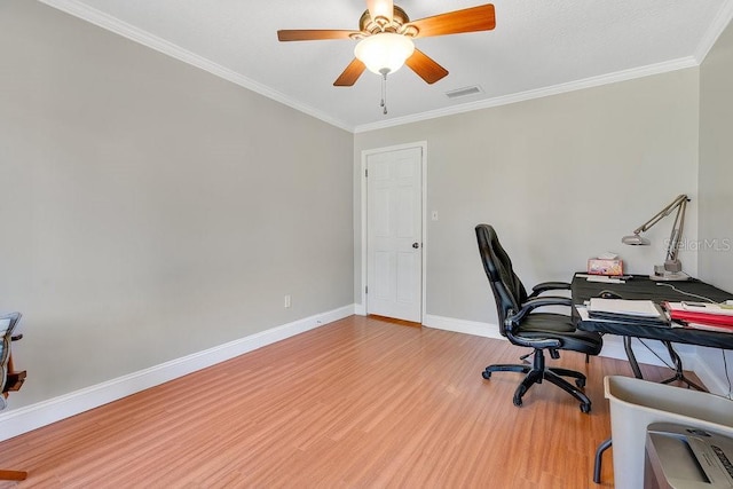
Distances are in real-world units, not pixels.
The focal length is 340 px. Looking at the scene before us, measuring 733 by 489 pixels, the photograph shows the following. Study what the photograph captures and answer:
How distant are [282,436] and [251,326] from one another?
146cm

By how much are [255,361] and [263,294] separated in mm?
631

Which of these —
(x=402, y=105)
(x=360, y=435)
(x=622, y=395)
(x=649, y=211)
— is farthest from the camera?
(x=402, y=105)

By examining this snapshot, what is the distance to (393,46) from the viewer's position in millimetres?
1758

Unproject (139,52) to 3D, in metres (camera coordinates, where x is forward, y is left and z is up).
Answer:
(2.35, 1.56, 1.32)

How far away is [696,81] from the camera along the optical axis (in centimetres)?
267

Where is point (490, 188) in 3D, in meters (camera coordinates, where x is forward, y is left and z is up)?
(3.54, -1.29, 0.58)

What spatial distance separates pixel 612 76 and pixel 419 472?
3.38m

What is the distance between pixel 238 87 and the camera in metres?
3.01

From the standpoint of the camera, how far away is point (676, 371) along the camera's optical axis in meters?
2.49

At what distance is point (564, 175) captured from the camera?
3.17 metres

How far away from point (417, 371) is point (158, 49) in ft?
10.1

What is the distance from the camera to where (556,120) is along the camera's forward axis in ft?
10.5

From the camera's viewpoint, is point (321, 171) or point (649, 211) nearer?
point (649, 211)

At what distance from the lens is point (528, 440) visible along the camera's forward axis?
1.84 meters

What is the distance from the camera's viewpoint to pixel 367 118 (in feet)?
13.4

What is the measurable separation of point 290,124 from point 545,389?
3.26 meters

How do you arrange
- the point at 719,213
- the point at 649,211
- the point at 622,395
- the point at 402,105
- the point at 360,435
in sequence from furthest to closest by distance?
the point at 402,105 → the point at 649,211 → the point at 719,213 → the point at 360,435 → the point at 622,395

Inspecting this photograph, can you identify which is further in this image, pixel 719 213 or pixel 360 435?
pixel 719 213

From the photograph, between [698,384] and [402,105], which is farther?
[402,105]

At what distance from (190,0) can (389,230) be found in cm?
290

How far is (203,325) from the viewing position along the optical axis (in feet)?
9.11

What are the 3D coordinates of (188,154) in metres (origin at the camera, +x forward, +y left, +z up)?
(2.64, 1.38, 0.70)
